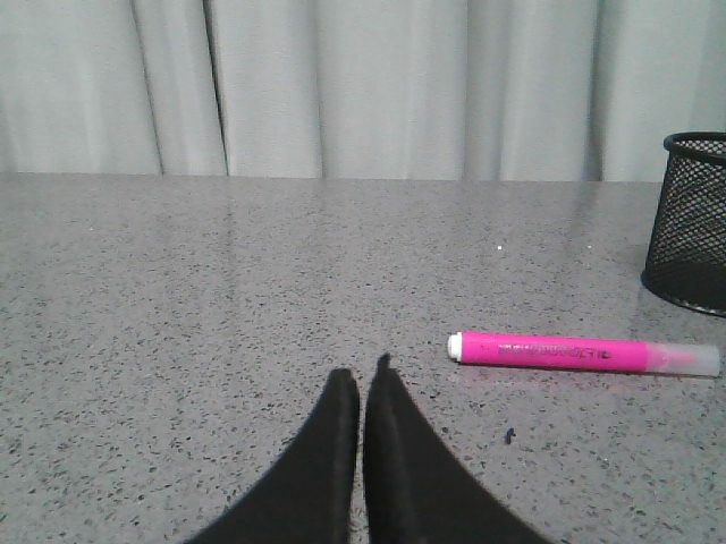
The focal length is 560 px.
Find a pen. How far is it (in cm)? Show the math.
Position in the image: (584, 355)
Edges: (583, 370), (585, 338)
Apparent size = √((585 - 583)² + (370 - 338)²) = 32 px
True size ≈ 1.6 cm
Distance = focal length · true size / apparent size = 560 · 1.6 / 32 = 28.0 cm
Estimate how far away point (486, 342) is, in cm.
28.4
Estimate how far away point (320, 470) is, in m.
0.07
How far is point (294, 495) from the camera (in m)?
0.07
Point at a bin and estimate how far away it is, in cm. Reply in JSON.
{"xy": [689, 221], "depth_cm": 34.0}
